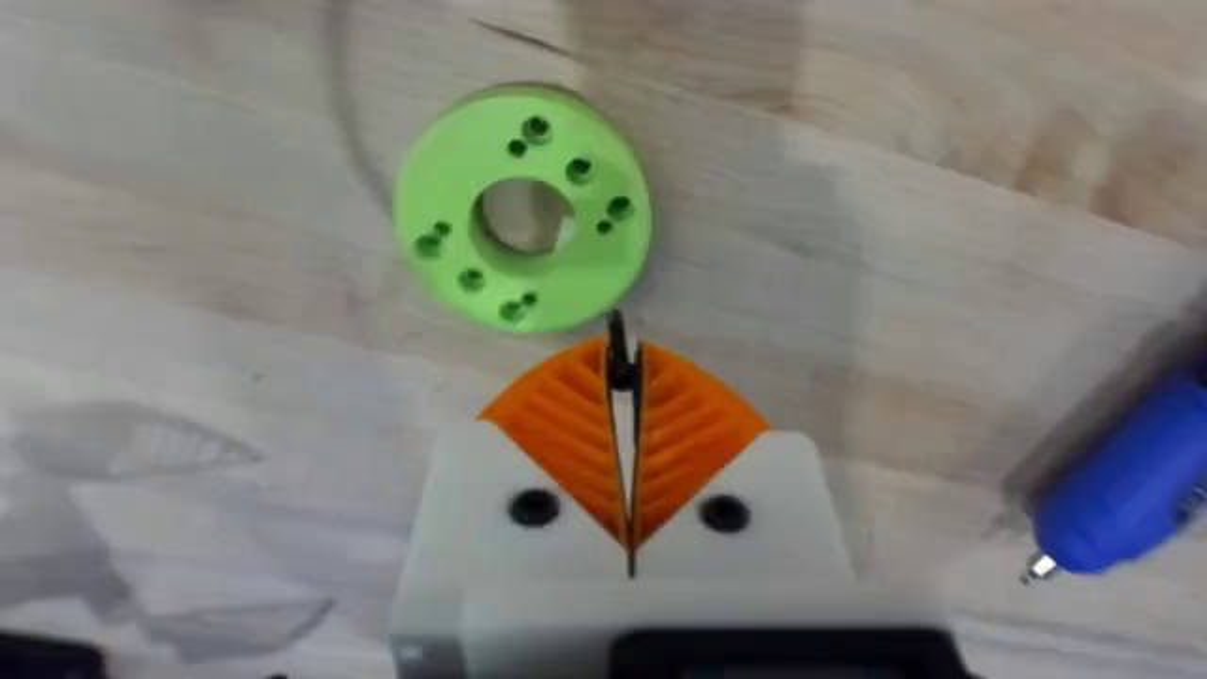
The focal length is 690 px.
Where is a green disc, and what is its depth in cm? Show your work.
Pixel: (521, 132)
Edge pixels: (435, 123), (615, 303)
Size in pixels = sqrt((615 - 435)^2 + (303 - 123)^2) = 255 px
Actual size: about 8.8 cm
Distance = focal length * actual size / size in pixels = 690 * 8.8 / 255 = 23.8 cm
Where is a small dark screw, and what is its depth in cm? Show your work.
Pixel: (534, 508)
Edge pixels: (510, 508), (559, 508)
Size in pixels = 559 - 510 = 49 px
Actual size: about 1.0 cm
Distance = focal length * actual size / size in pixels = 690 * 1.0 / 49 = 14.1 cm
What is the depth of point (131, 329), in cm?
28.3
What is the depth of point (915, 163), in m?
0.251
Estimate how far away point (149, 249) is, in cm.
26.4
